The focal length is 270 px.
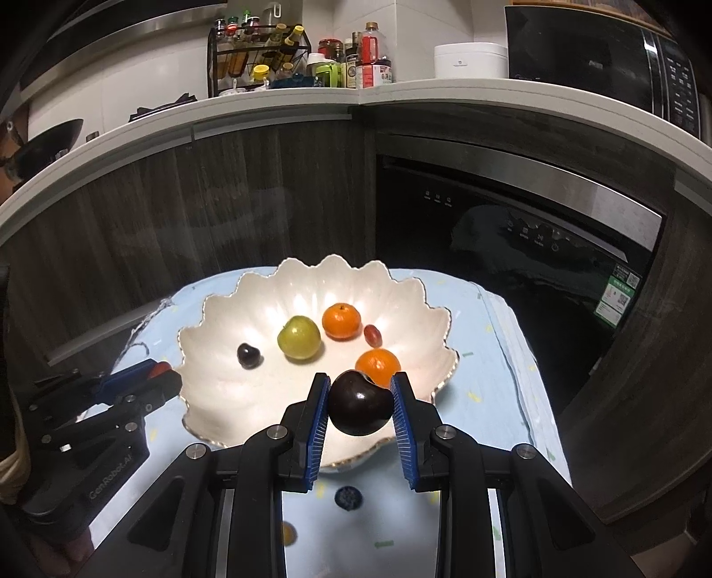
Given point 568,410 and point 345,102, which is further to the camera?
point 345,102

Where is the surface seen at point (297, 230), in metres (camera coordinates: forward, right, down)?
(0.625, -0.144, -0.183)

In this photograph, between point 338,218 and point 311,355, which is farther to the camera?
point 338,218

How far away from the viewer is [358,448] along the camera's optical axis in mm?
203

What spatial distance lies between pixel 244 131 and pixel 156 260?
0.321 metres

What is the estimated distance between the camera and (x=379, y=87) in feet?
1.407

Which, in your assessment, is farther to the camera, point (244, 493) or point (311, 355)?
point (311, 355)

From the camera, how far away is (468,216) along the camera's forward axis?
1.447ft

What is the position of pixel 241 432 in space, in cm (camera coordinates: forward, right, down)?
(21.9, -10.8, 11.6)

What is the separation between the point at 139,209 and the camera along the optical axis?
387mm

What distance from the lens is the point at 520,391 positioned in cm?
24.8

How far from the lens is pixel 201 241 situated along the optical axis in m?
0.504

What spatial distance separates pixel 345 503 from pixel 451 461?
165mm

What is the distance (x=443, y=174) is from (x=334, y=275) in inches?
11.39

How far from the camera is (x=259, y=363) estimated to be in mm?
301

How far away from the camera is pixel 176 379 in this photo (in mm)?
154

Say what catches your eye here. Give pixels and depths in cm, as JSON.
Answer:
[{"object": "big dark cherry", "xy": [360, 407], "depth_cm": 10.0}, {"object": "small orange fruit", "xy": [288, 534], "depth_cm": 14.9}, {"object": "pale blue cloth", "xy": [489, 382], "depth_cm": 27.0}, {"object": "blueberry", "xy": [348, 496], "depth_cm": 17.9}]

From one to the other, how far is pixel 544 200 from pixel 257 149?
0.529m
